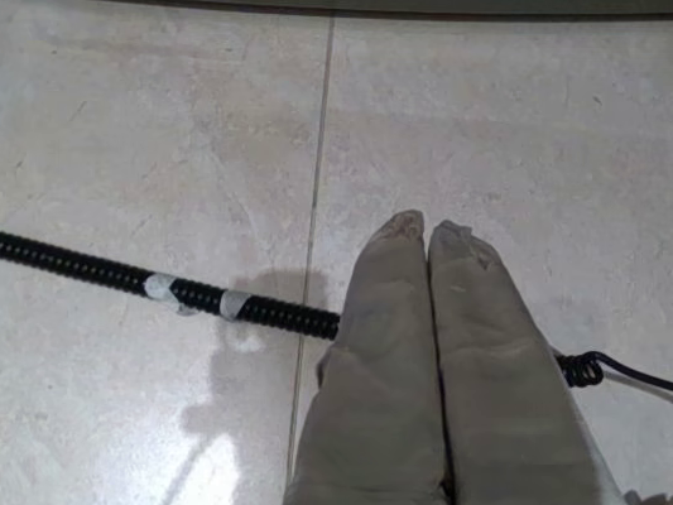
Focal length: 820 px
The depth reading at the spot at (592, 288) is 64.9 centimeters.
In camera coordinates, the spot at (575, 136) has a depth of 67.3 centimeters.
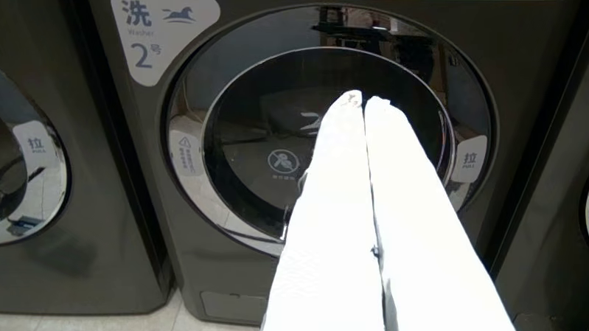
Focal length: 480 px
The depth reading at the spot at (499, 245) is 100.1 centimeters.
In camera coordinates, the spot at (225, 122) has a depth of 78.6 centimeters.
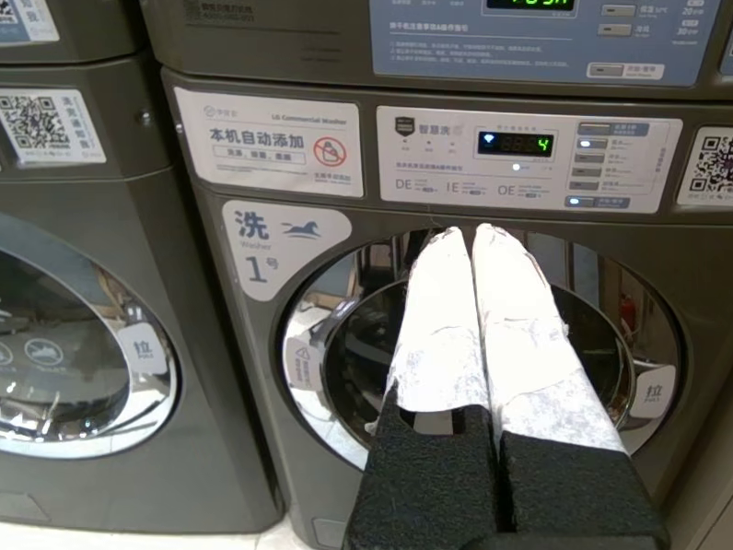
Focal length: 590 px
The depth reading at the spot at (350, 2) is 50.0 centimeters.
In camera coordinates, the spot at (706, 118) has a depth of 51.4 centimeters.
